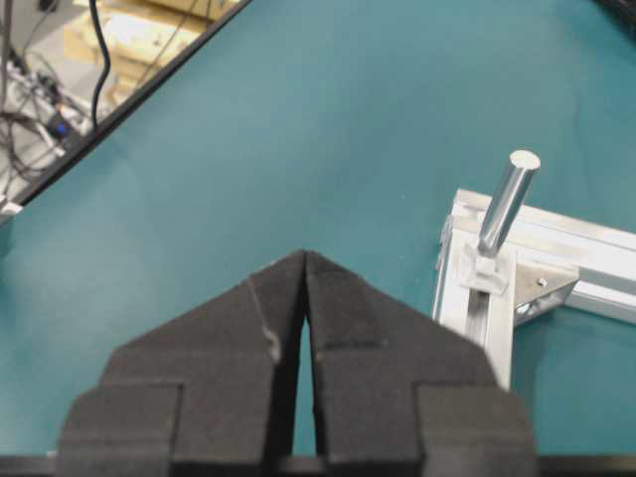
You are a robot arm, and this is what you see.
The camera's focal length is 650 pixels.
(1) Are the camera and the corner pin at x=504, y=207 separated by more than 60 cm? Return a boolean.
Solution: false
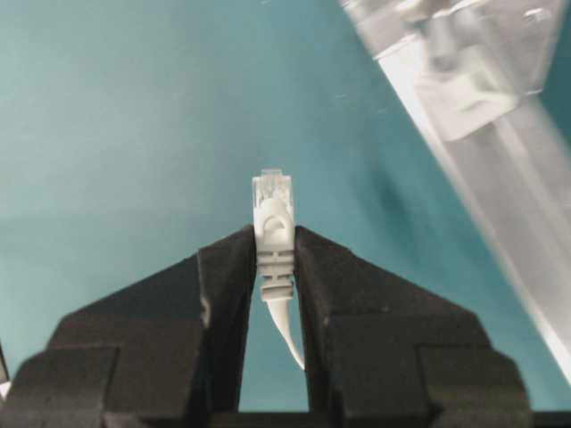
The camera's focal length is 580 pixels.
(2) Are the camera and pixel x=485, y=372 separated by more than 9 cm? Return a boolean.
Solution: false
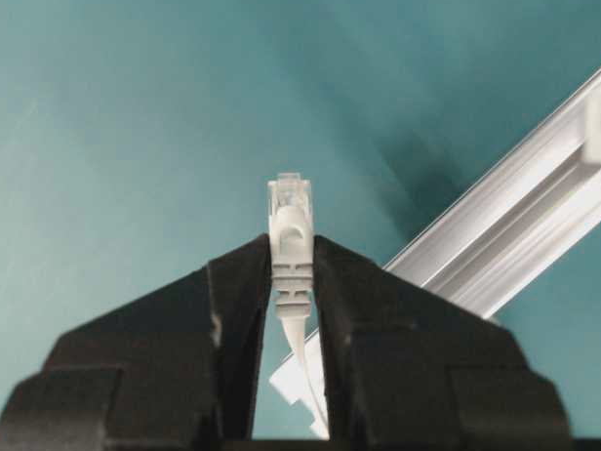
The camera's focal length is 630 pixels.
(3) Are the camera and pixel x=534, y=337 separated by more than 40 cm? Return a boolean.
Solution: false
